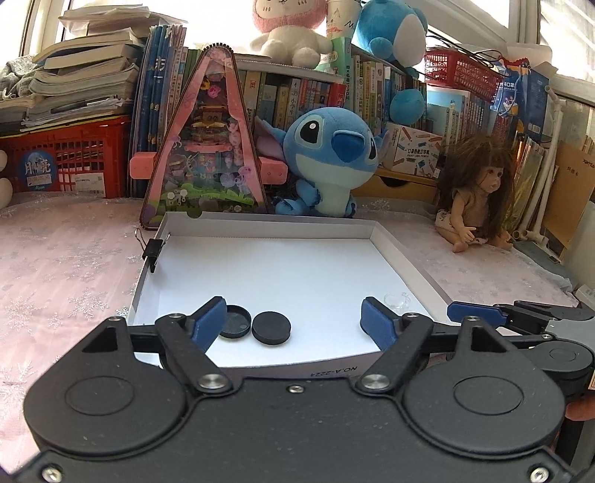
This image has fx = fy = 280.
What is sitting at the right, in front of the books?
A doll with long brown hair
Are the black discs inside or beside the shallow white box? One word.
Inside
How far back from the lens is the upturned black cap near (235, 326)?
About 8.8 inches from the camera.
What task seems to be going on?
A robot gripper seems to be handling small round black caps in a white tray.
